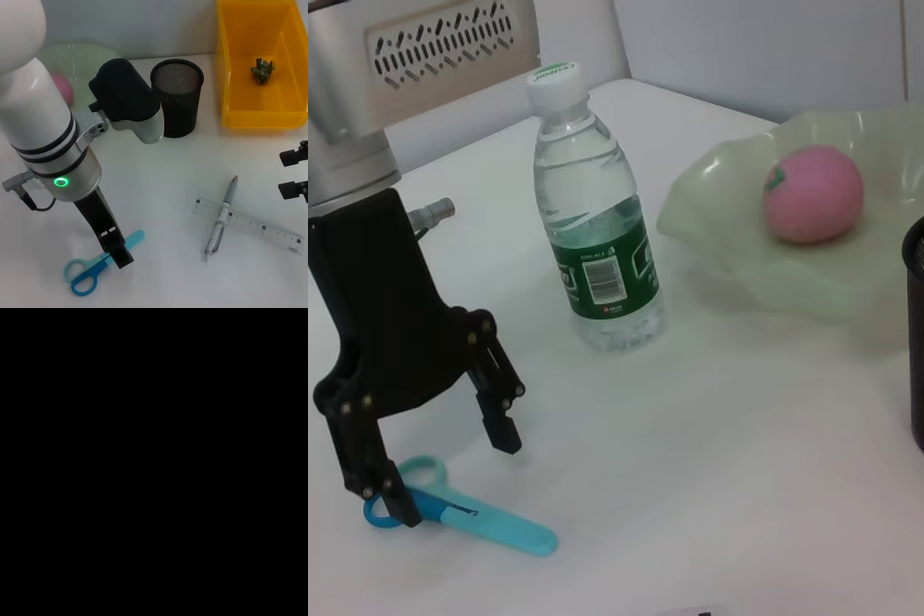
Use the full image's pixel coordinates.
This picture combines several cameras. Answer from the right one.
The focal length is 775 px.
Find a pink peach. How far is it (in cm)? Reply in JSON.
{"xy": [811, 193], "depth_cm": 50.4}
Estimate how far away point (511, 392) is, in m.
0.42
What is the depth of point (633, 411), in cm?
45.2
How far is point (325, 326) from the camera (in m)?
0.65
